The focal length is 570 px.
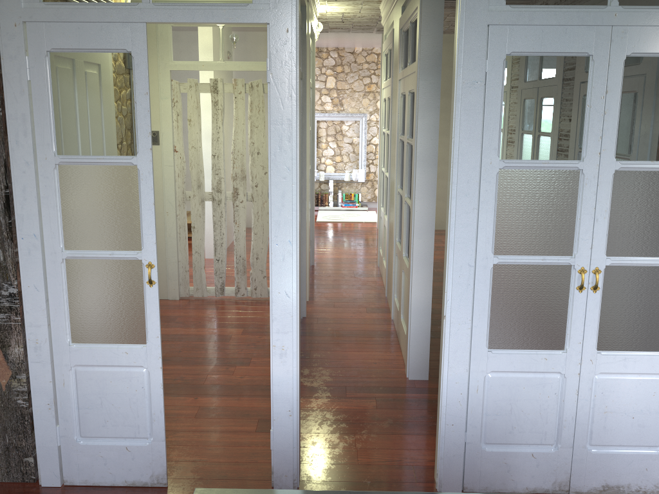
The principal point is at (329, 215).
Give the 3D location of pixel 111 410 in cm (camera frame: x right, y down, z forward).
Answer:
(-104, 94, 273)

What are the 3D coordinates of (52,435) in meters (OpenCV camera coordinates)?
(-1.33, 1.06, 2.73)

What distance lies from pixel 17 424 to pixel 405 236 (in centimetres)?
275

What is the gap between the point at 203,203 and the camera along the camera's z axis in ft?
17.9

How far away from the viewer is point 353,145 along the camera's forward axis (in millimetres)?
10848

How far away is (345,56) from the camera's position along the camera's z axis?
416 inches

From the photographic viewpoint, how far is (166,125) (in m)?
5.27

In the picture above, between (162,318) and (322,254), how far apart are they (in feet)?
9.03

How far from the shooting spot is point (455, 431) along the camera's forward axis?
2699 mm

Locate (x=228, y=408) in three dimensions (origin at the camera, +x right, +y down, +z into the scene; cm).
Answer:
(-63, 120, 353)

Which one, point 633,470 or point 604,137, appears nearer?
point 604,137

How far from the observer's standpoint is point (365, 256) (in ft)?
24.0

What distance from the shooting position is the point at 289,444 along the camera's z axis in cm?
272

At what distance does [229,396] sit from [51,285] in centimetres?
150

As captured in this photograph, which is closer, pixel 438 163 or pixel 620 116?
pixel 620 116

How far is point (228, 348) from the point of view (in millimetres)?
4425

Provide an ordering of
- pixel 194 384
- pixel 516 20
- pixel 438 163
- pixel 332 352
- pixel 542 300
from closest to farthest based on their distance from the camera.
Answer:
pixel 516 20
pixel 542 300
pixel 194 384
pixel 332 352
pixel 438 163

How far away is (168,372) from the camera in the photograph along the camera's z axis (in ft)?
13.2

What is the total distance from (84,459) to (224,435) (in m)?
0.76

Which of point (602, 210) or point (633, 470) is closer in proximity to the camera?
point (602, 210)

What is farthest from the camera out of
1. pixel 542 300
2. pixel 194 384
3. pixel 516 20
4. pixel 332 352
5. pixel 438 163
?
pixel 438 163

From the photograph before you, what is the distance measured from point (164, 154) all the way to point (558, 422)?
401 centimetres

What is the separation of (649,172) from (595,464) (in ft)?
4.62
